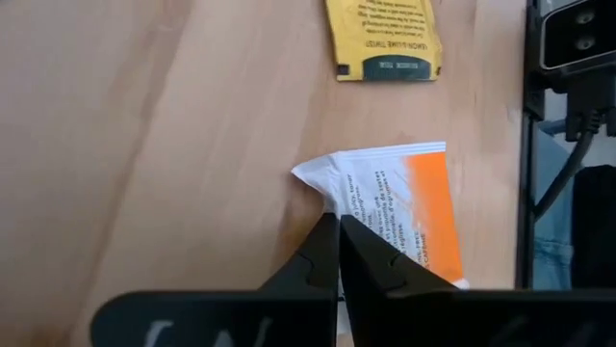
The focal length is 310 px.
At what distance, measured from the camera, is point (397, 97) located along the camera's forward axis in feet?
0.45

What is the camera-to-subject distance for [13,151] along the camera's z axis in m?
0.07

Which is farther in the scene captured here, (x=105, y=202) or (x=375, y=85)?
(x=375, y=85)

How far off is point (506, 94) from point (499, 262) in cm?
10.2

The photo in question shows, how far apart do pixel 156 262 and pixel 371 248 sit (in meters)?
0.06

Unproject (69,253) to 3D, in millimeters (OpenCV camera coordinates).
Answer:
(-57, 18, 72)

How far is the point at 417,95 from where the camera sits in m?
0.14

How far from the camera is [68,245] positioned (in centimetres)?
7.2

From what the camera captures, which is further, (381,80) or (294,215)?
(381,80)

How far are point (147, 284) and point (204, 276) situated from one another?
14mm

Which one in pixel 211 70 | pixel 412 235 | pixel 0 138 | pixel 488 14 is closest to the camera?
pixel 0 138

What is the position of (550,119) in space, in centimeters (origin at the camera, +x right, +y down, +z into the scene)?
(15.8, -3.8, 20.4)

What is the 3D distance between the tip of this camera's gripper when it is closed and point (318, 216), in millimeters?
9

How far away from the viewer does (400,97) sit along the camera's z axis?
0.456 feet

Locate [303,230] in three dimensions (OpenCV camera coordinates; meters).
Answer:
(-0.002, 0.018, 0.106)

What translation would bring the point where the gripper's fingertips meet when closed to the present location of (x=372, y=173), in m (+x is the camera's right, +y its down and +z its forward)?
(0.013, -0.020, 0.009)

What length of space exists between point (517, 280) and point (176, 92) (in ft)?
0.65

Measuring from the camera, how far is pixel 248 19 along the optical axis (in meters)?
0.10

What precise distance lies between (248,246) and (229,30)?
0.07 metres

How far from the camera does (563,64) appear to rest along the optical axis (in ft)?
0.61

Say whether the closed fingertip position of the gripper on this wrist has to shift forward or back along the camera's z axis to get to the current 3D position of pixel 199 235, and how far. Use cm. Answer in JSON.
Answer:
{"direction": "back", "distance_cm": 2.1}

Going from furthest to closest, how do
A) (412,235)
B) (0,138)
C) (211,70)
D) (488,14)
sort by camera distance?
(488,14)
(412,235)
(211,70)
(0,138)

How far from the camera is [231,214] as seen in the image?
0.09m

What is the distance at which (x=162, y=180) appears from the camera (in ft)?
0.28

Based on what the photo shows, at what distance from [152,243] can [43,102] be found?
0.04 m

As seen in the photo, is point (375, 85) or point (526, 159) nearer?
point (375, 85)

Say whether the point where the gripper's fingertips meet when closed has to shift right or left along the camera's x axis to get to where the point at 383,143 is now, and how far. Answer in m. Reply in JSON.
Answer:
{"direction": "right", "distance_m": 0.020}
